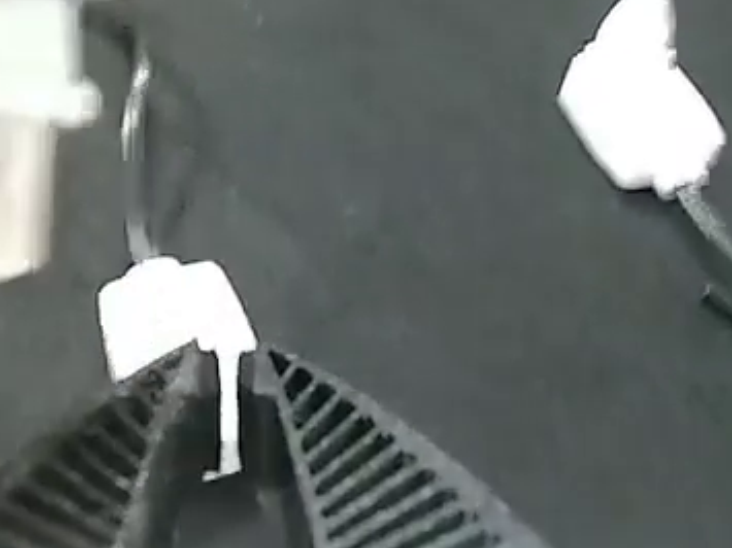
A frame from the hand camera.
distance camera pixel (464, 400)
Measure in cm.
23.3 centimeters
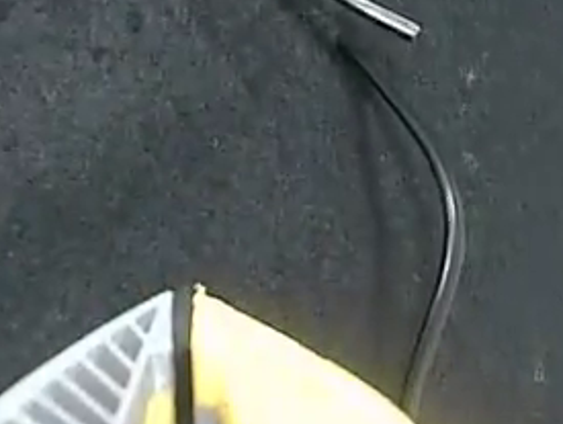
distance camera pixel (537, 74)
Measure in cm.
31.3 centimeters
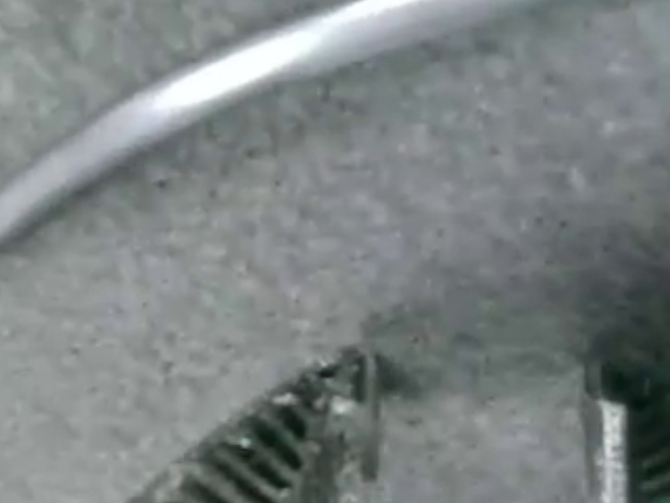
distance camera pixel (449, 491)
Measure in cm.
13.6 centimeters
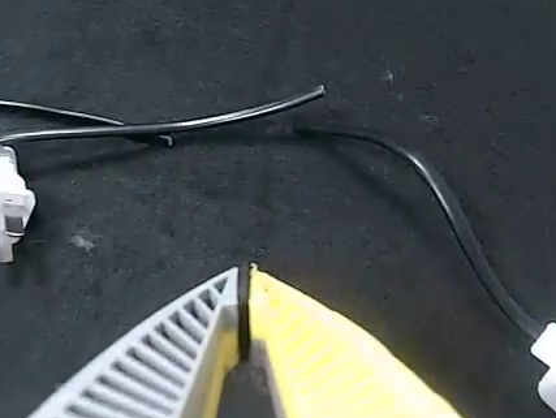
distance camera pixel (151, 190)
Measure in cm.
22.7 centimeters
